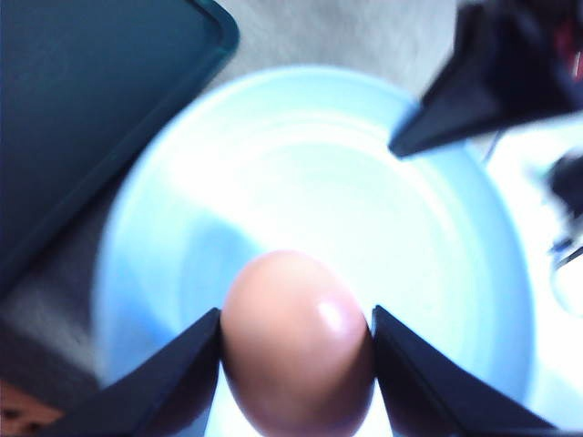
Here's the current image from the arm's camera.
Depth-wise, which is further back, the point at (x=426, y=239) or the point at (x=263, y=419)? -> point at (x=426, y=239)
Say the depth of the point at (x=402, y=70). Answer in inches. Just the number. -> 14.2
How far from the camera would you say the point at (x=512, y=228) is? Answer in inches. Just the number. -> 8.5
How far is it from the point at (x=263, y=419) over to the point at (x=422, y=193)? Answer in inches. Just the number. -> 6.5
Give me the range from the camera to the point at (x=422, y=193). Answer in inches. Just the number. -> 9.0
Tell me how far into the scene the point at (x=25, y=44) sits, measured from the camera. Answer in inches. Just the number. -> 10.1
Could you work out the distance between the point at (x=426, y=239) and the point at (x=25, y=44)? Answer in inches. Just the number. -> 10.7
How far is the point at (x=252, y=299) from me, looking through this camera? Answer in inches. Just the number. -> 3.9
